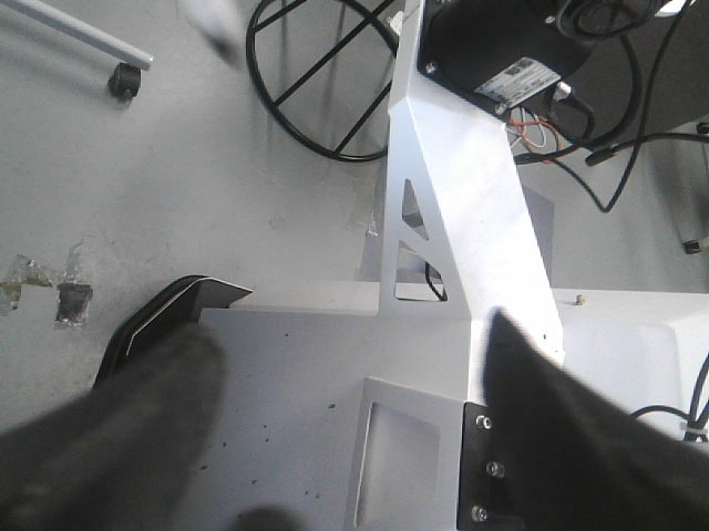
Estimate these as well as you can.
Q1. Given the point at (495,33) and the point at (152,83), return the one closer to the camera.
A1. the point at (495,33)

Q2. What is the distance between the point at (438,330) and the grey floor @ (165,188), measured point to point in cm?
A2. approximately 69.3 cm

Q3. Who is nearer to the camera, the grey floor @ (165,188) or the point at (438,330)?
A3. the point at (438,330)

Q4. Tell me the distance from the camera to the point at (238,261). In cm, please.
A4. approximately 106.7 cm

Q5. Let me check the distance from the point at (152,83) to the point at (91,180). In cm, please.
A5. approximately 24.2 cm

Q6. Is the separation between the point at (91,180) and the camera under 40 cm? (Y/N)
A6. N

Q7. depth of the point at (322,507)
In cm, please.
A7. approximately 50.4 cm

